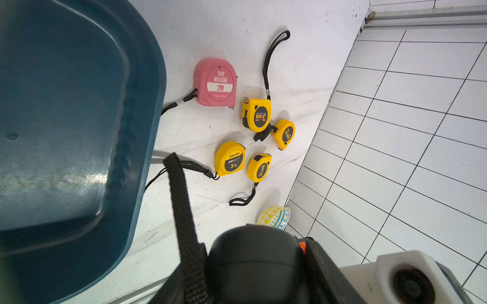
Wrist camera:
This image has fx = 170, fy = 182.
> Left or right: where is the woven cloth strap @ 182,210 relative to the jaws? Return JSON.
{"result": "left"}
